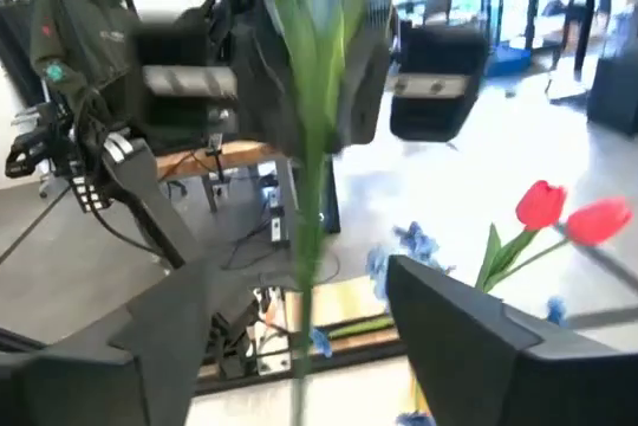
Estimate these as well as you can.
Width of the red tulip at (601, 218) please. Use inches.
Around 1.3 inches across.
